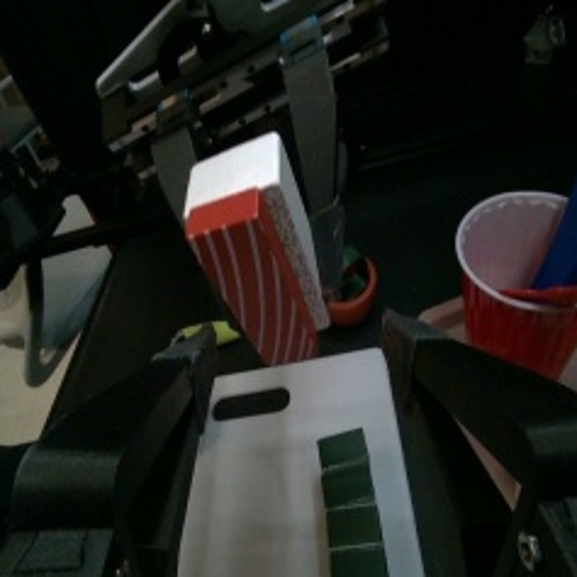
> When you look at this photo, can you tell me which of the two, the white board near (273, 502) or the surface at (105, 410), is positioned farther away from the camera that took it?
the white board near (273, 502)
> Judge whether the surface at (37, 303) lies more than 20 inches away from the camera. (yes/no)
yes
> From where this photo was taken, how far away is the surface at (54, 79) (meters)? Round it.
0.67 meters
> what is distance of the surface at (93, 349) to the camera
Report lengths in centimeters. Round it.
49 centimeters
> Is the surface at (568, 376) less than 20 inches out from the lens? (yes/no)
yes
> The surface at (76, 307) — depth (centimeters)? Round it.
93 centimeters
